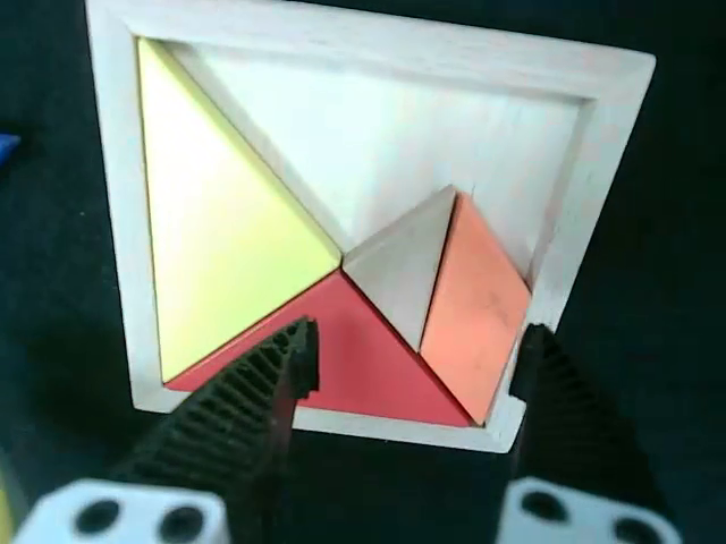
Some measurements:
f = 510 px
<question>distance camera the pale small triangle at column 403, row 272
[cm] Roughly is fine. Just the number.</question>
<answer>14</answer>
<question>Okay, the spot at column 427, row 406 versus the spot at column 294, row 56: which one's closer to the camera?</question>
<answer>spot at column 294, row 56</answer>
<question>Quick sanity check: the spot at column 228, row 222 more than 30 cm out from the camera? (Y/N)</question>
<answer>N</answer>
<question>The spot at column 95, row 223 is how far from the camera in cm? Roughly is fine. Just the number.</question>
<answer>14</answer>
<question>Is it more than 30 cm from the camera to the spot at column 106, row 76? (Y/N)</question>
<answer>N</answer>
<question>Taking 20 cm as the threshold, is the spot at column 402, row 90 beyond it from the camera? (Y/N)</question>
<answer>N</answer>
